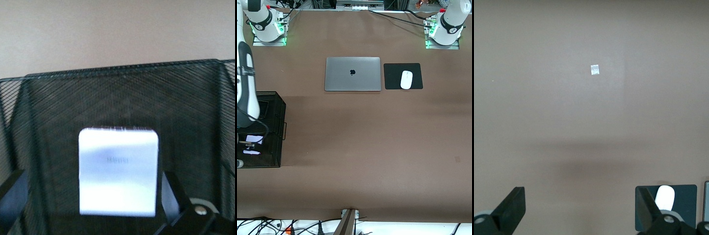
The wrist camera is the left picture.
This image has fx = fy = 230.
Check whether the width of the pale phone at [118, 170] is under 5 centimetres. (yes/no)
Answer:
no
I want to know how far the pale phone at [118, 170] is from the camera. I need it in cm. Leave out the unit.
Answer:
22.1
